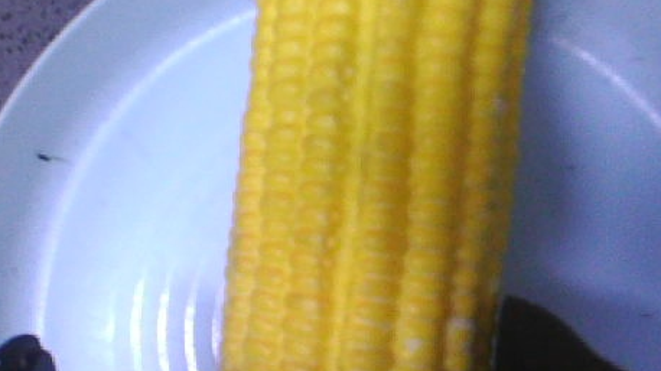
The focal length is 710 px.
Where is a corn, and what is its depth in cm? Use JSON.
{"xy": [381, 127], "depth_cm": 11.1}
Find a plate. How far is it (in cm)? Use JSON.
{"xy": [87, 243], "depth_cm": 17.7}
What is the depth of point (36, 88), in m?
0.17
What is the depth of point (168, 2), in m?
0.17
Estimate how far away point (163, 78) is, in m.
0.18
